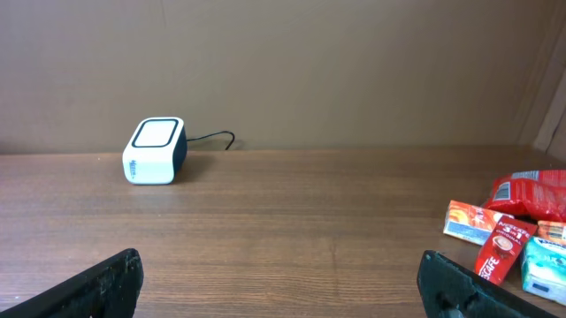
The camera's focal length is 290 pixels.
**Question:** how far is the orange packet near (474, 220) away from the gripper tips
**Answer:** 36.4cm

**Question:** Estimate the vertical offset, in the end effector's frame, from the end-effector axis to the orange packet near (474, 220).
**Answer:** Down by 15.0cm

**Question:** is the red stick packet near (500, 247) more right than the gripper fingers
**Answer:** Yep

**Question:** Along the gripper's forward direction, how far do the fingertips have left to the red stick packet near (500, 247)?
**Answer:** 17.6cm

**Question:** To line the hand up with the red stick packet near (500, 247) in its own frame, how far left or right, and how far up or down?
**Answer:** Right by 24.4cm, down by 15.0cm

